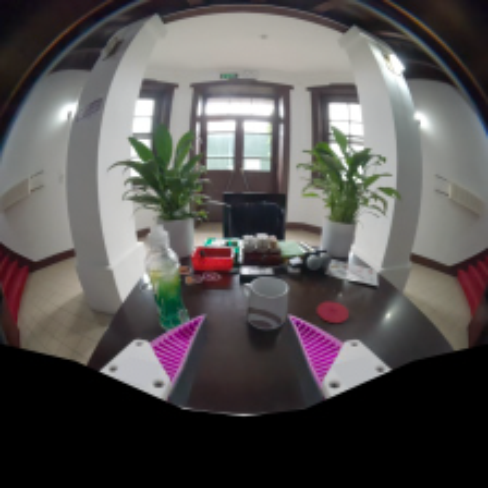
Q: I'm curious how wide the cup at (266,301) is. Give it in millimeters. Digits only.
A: 78
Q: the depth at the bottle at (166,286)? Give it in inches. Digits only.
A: 12.7
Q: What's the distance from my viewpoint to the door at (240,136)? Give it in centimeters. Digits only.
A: 332.4
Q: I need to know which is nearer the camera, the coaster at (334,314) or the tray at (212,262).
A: coaster
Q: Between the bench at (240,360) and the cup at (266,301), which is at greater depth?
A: cup
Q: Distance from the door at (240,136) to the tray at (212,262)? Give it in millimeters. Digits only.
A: 3459
